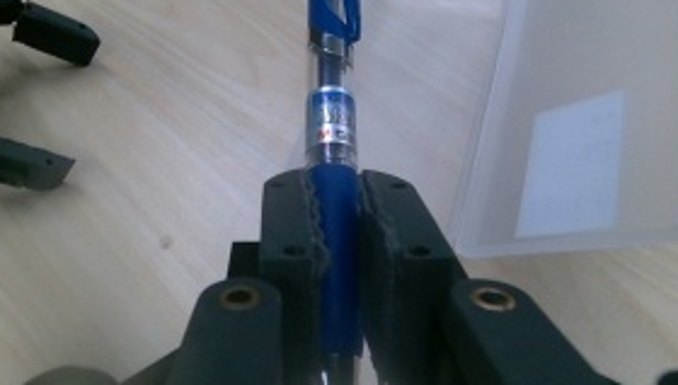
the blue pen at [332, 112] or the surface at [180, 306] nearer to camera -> the blue pen at [332, 112]
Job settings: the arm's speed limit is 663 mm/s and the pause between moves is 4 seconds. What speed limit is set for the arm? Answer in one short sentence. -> The arm's speed limit is set to 663 mm/s.
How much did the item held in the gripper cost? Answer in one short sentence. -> The photo doesn't show its price, so I can't tell.
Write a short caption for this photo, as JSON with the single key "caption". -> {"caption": "A dark gripper holds a blue pen above a pale wooden surface beside a translucent container."}
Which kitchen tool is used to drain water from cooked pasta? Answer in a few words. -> A colander
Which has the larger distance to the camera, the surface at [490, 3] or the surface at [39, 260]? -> the surface at [490, 3]
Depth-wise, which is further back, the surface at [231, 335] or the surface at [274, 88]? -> the surface at [274, 88]
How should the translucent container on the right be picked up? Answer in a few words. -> Gently, by its rim or sides
